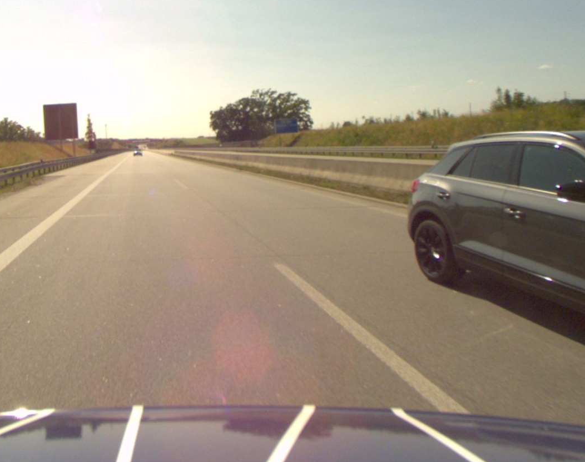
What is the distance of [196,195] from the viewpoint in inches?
663

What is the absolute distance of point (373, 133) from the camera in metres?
60.0

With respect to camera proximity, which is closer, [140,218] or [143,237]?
[143,237]

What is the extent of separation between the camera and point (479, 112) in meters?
47.2

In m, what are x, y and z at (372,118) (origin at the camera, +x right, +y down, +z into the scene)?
(10.12, -15.88, 75.84)

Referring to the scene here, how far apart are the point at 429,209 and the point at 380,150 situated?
41.6 m

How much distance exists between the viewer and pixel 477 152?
3542cm

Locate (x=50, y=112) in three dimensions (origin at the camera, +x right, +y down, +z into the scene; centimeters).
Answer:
(-3686, -1763, 6999)

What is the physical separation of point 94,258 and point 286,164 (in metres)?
18.9

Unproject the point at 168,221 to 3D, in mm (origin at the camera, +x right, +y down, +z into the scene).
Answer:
(-2795, -147, 11155)

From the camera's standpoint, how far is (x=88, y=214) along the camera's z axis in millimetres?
11856

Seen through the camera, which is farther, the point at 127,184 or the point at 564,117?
the point at 564,117

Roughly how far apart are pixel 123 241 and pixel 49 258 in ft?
5.17

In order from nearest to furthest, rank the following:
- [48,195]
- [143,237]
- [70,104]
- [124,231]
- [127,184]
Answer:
[143,237] < [124,231] < [48,195] < [127,184] < [70,104]

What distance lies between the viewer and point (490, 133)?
41.5 m

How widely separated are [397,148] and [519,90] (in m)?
12.2

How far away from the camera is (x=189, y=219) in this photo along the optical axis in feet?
38.1

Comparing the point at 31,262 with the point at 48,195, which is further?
the point at 48,195

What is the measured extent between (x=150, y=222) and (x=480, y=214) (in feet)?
21.7

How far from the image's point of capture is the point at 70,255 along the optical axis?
24.2 feet

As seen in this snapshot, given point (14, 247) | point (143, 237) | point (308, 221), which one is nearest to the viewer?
point (14, 247)

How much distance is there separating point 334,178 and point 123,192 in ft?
25.4

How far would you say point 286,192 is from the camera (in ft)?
58.6
